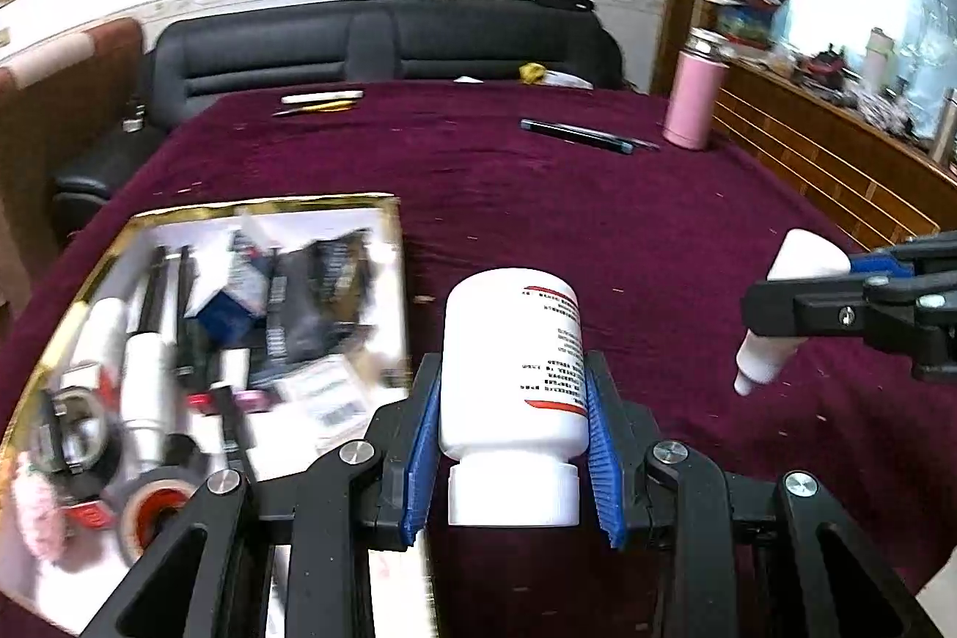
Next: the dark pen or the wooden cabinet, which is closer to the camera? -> the dark pen
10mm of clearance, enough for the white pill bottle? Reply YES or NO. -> NO
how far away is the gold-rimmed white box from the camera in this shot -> approximately 318mm
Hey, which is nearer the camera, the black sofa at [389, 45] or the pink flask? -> the pink flask
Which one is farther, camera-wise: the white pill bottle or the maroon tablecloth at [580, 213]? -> the maroon tablecloth
